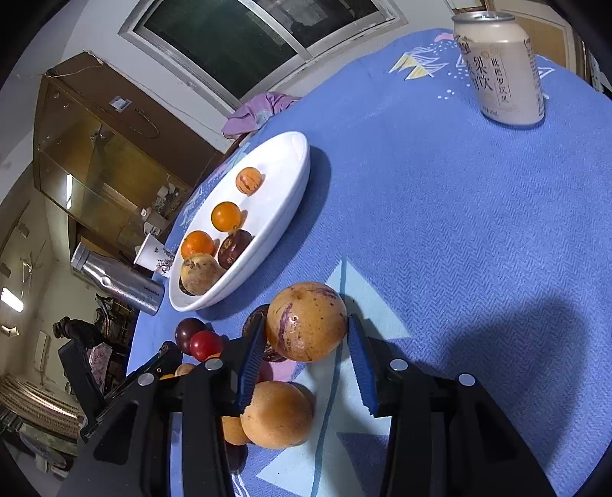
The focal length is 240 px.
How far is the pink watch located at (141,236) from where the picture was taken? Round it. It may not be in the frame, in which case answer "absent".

absent

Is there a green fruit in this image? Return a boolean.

false

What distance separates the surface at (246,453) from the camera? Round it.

13 cm

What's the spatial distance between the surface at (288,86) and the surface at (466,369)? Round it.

140 cm

